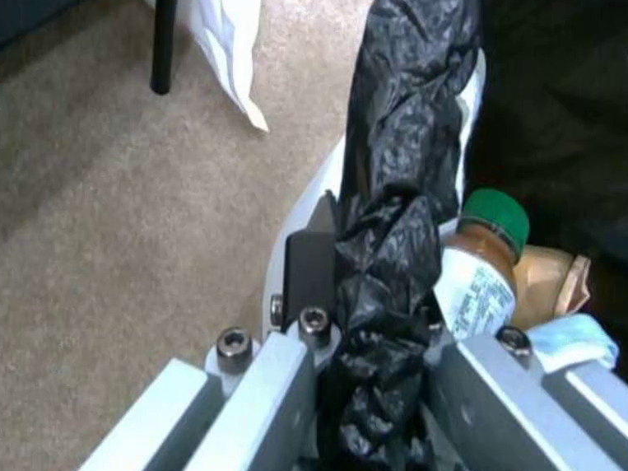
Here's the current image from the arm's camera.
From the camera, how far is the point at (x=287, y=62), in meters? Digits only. 0.66
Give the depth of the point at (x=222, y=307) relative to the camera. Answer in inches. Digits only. 18
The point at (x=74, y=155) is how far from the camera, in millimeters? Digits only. 459
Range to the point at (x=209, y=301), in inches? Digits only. 18
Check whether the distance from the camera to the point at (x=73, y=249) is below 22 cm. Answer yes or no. no
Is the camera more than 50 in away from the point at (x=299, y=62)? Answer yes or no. no
